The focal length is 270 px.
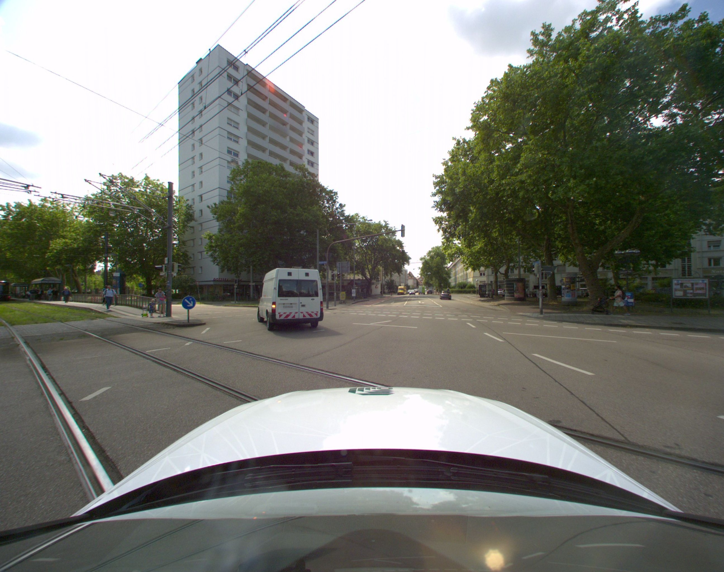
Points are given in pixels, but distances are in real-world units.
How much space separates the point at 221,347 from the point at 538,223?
27559mm

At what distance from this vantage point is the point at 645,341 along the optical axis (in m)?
7.67

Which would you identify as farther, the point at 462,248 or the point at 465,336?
the point at 462,248

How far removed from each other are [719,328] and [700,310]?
7272mm

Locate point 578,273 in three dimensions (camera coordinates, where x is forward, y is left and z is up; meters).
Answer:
(22.92, -17.84, 0.90)

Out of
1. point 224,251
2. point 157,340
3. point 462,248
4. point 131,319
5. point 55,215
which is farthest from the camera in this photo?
point 55,215

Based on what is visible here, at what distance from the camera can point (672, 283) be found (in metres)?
15.6

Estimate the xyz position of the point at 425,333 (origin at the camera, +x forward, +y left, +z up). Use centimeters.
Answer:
(892, -193, -161)

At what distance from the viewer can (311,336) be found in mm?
8807

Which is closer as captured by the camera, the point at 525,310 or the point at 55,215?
the point at 525,310

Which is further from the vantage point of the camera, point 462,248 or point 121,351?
point 462,248

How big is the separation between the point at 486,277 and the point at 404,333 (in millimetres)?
75250

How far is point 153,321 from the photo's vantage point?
13717 millimetres

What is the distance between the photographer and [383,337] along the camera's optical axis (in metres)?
8.42

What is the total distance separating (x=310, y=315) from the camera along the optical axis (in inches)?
386

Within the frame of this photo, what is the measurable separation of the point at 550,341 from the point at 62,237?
70.5 meters

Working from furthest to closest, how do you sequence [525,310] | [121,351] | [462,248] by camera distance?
1. [462,248]
2. [525,310]
3. [121,351]

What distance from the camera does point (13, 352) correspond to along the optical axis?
285 inches

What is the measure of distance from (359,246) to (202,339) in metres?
52.8

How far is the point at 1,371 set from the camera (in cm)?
555

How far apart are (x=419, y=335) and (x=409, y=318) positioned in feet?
16.4

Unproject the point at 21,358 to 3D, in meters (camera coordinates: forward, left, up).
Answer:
(6.42, 8.18, -1.74)

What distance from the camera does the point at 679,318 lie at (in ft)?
41.4
